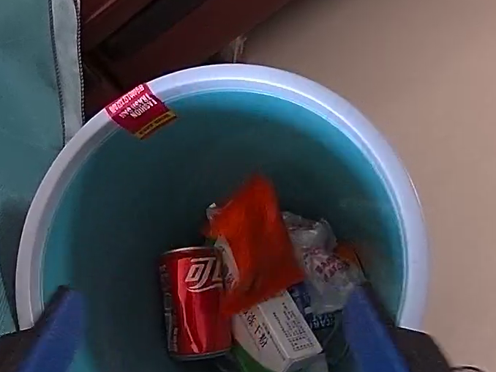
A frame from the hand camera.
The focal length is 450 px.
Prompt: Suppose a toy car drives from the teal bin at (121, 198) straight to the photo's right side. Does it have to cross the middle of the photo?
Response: yes

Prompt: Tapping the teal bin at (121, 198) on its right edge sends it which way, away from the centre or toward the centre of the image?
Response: away from the centre

